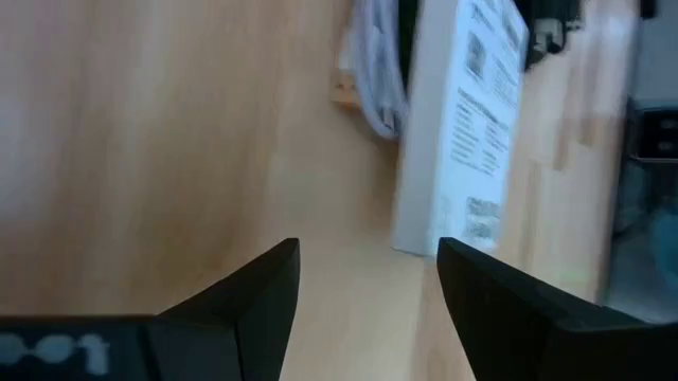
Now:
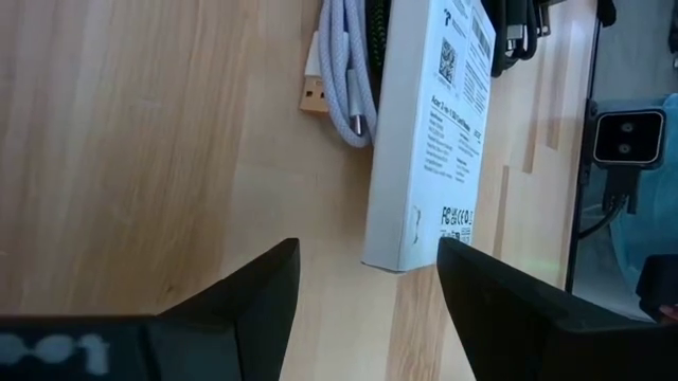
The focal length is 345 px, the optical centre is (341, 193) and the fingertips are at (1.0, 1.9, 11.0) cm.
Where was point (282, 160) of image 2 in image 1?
[314, 150]
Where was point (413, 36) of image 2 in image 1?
[442, 30]
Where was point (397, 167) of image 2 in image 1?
[425, 157]
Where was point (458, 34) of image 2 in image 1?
[486, 28]
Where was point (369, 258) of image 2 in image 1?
[398, 244]
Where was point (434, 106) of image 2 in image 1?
[461, 98]
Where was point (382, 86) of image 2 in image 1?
[411, 79]
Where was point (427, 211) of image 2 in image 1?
[454, 200]
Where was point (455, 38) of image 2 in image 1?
[483, 32]
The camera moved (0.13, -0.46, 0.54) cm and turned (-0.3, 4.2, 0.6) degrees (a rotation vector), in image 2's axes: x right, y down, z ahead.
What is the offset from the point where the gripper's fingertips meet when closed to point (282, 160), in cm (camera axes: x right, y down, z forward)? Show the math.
Match in image 1: (314, 150)
Lens distortion: small
Corrected for the turn = (314, 150) rotated by (0.3, -4.2, -0.6) degrees = (288, 148)
Disparity in y = 148 - 160 = -12 px
Pixels from centre = 148 - 193 = -45 px
Depth = (focal length · move down - pixels from centre · move ahead) / disparity = (345 · (-0.46) - (-45) · 0.54) / (-12) = (-158.7 - (-24.3)) / (-12) = -134.4 / (-12) = 11.2 cm
Right of the camera = (x - centre x) · depth / focal length = (282 - 341) · 11.2 / 345 = -1.9 cm
Down from the camera = (y - centre y) · depth / focal length = (160 - 193) · 11.2 / 345 = -1.1 cm
Offset = (right, down, depth) - fingertips = (-1.9, -1.1, 11.2) - (1.0, 1.9, 11.0) = (-2.9, -3.0, 0.2) cm
Between the fingers? no
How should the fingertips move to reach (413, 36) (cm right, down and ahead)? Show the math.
Match in image 1: (442, 30)
Lens distortion: small
Corrected for the turn = (442, 30) rotated by (0.3, -4.2, -0.6) degrees = (414, 30)
Disparity in y = 30 - 36 = -6 px, too small to triangulate
Depth by eye ≈ 11.1 cm
Right of the camera = (x - centre x) · depth / focal length = (413 - 341) · 11.1 / 345 = 2.3 cm
Down from the camera = (y - centre y) · depth / focal length = (36 - 193) · 11.1 / 345 = -5.1 cm
Offset = (right, down, depth) - fingertips = (2.3, -5.1, 11.1) - (1.0, 1.9, 11.0) = (1.3, -7.0, 0.1) cm
Between the fingers? no
